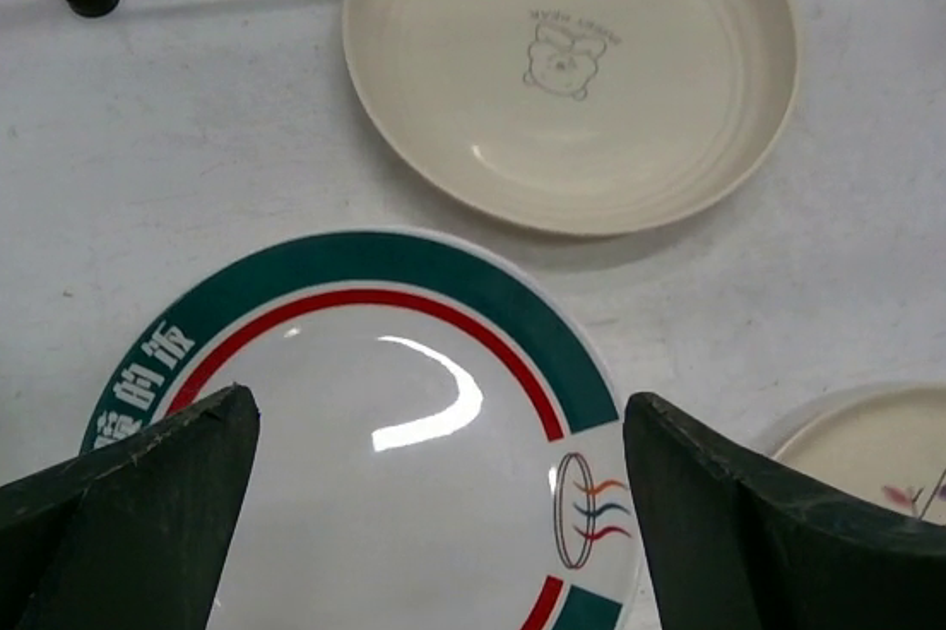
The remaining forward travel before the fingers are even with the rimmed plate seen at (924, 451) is 2 inches.
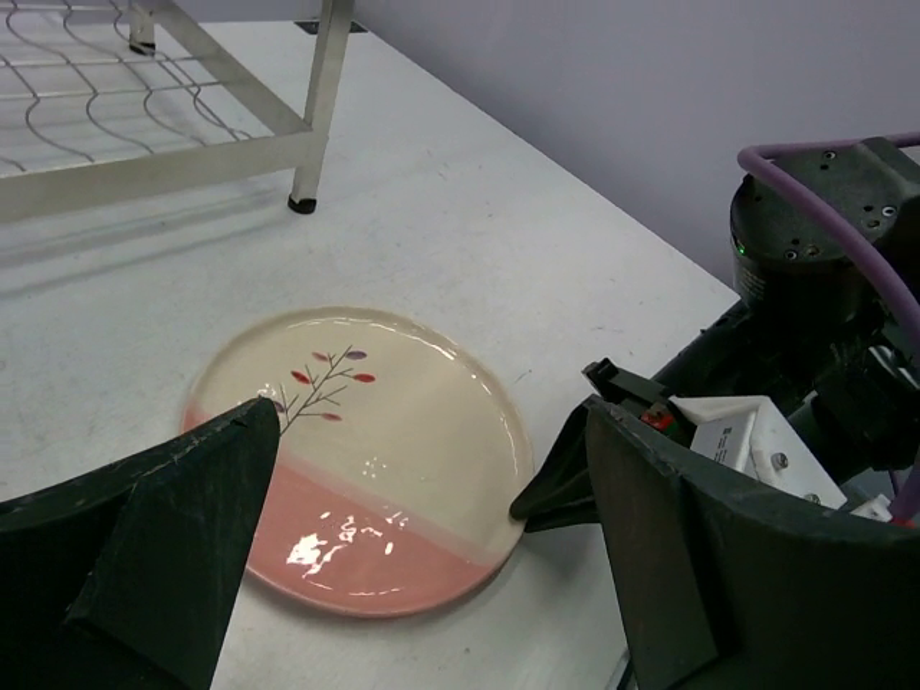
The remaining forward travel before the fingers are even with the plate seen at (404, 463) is 3 inches.
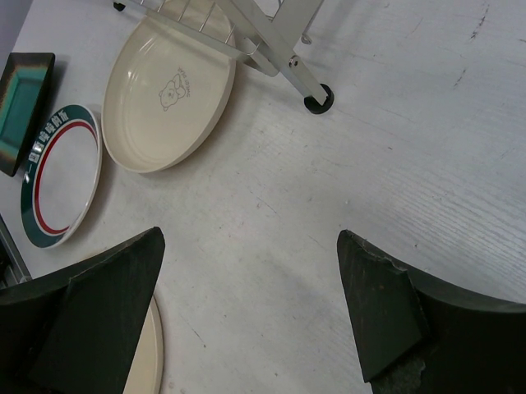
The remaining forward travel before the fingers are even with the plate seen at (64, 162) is 10 inches.
